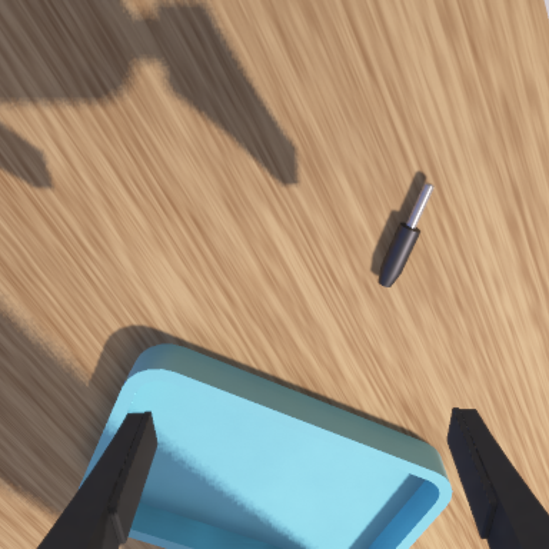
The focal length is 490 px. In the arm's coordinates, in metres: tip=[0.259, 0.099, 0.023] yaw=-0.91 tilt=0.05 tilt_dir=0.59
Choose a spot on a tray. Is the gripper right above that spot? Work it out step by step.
Tray: at (268, 465)
Going straight down, the gripper lands at: (300, 287)
Gap right in the picture ≈ -0.017 m
Gap up in the picture ≈ -0.097 m
Picture right, in the arm's axes = (cos(yaw), sin(yaw)) = (cos(-0.91), sin(-0.91)) = (0.614, -0.790)
Picture up, in the arm's axes = (-sin(yaw), cos(yaw)) = (0.790, 0.614)
Move = gap right * picture right + gap up * picture up = -0.017 * (0.614, -0.790) + (-0.097) * (0.790, 0.614) = (-0.087, -0.046) m
New position = tip + move = (0.259, 0.099) + (-0.087, -0.046) = (0.172, 0.053) m
Distance to move = sqrt((-0.087)^2 + (-0.046)^2) = 0.098 m
Lined up (within 0.02 m)? 0.098 >= 0.02, so no
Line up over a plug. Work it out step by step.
Plug: at (403, 240)
Going straight down, the gripper lands at: (300, 287)
Gap right in the picture ≈ 0.039 m
Gap up in the picture ≈ 0.024 m
Picture right, in the arm's axes = (cos(yaw), sin(yaw)) = (cos(-0.91), sin(-0.91)) = (0.614, -0.790)
Picture up, in the arm's axes = (-sin(yaw), cos(yaw)) = (0.790, 0.614)
Move = gap right * picture right + gap up * picture up = 0.039 * (0.614, -0.790) + 0.024 * (0.790, 0.614) = (0.043, -0.016) m
New position = tip + move = (0.259, 0.099) + (0.043, -0.016) = (0.302, 0.083) m
Distance to move = sqrt(0.043^2 + (-0.016)^2) = 0.046 m
Lined up before the move (within 0.02 m)? 0.046 >= 0.02, so no
